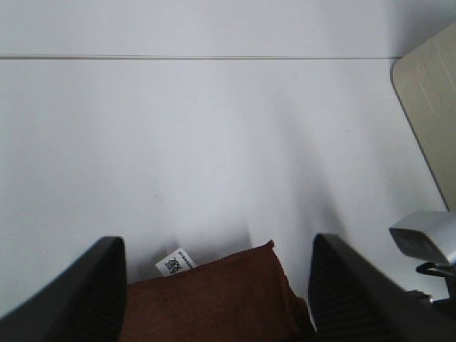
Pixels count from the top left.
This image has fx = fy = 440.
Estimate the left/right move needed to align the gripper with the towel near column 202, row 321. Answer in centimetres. 0.8 to the left
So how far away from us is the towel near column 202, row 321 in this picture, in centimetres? 31.2
